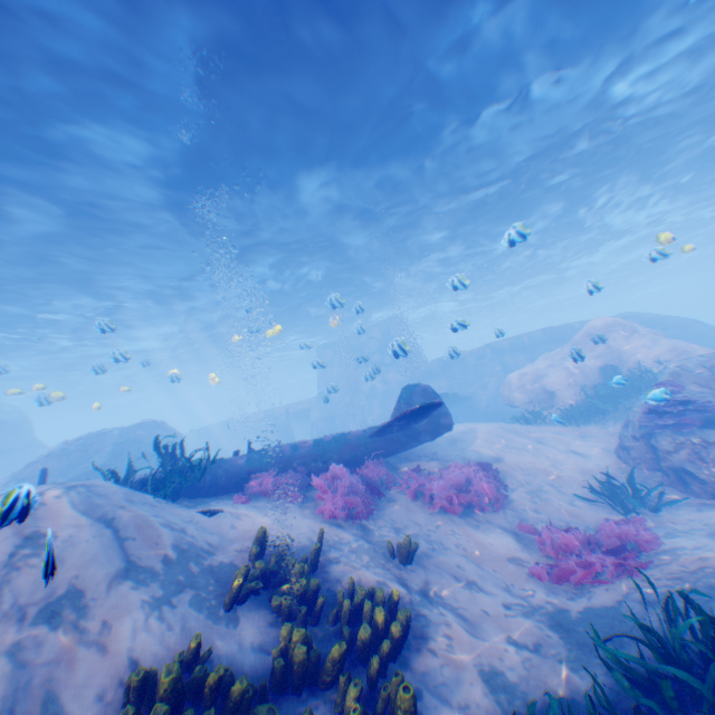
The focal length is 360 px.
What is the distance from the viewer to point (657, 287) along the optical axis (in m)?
58.3

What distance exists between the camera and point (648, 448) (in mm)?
10742

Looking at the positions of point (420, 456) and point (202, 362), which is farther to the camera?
point (202, 362)

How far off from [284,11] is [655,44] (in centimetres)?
1125

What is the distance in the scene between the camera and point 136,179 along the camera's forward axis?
11695mm

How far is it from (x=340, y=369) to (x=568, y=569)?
26342 mm

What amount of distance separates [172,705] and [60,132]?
12713 millimetres

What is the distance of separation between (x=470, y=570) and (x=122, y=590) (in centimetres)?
563

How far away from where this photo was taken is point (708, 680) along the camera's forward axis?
3.41 m

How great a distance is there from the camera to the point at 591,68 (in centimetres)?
1127

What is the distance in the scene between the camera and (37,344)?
24.1 metres

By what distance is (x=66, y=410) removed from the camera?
169 ft

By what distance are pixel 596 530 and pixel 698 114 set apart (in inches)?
705

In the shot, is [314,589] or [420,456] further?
[420,456]

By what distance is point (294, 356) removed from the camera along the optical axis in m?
49.0

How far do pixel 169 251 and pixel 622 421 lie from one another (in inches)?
775

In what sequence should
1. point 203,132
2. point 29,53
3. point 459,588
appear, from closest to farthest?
point 459,588, point 29,53, point 203,132

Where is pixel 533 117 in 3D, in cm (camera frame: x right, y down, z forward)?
(634, -864, 1289)

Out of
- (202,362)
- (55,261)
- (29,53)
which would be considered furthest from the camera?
(202,362)

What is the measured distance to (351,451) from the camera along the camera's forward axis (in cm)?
994

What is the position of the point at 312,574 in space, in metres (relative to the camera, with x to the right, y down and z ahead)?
(-0.74, 3.53, 5.81)

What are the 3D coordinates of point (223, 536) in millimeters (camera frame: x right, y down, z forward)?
(-2379, 3196, 6371)

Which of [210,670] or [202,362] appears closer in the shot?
[210,670]
